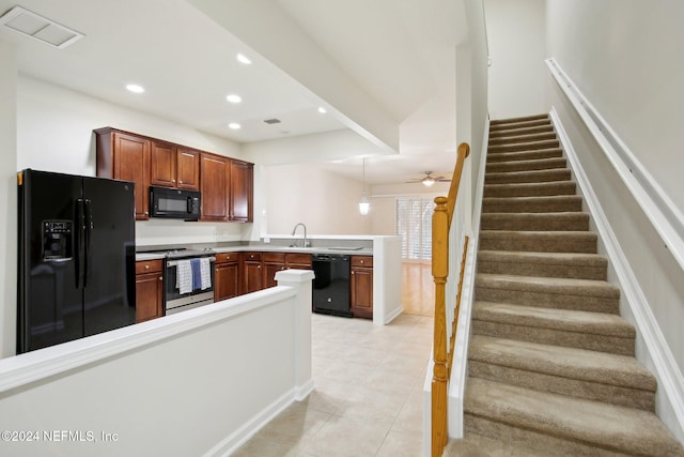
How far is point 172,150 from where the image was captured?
445 centimetres

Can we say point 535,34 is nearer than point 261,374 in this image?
No

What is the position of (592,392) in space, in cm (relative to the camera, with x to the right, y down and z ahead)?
(130, 85, 172)

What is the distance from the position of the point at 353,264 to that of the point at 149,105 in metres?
3.25

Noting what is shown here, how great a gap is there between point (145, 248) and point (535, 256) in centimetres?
448

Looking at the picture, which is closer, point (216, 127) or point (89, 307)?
point (89, 307)

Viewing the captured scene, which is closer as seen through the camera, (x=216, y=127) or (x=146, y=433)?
(x=146, y=433)

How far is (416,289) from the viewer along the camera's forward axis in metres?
6.51

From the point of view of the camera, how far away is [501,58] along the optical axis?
6.43 meters

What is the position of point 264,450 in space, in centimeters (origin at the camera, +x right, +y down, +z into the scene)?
(-44, 125, 188)

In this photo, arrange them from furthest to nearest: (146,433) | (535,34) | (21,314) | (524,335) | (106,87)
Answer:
1. (535,34)
2. (106,87)
3. (21,314)
4. (524,335)
5. (146,433)

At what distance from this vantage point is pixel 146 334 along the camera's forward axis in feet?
4.74

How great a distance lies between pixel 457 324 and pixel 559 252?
4.33 ft

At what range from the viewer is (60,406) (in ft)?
3.85

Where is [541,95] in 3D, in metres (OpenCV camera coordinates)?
(3.69, -2.45, 6.13)

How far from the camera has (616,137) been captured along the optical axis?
207cm

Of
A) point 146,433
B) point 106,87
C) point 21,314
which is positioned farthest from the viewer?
point 106,87

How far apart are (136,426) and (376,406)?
4.98ft

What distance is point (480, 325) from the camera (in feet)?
7.25

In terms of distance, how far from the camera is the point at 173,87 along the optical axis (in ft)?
11.3

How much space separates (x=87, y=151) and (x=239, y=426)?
354 centimetres

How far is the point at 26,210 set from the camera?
2.57m

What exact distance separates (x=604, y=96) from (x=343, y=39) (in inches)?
78.6
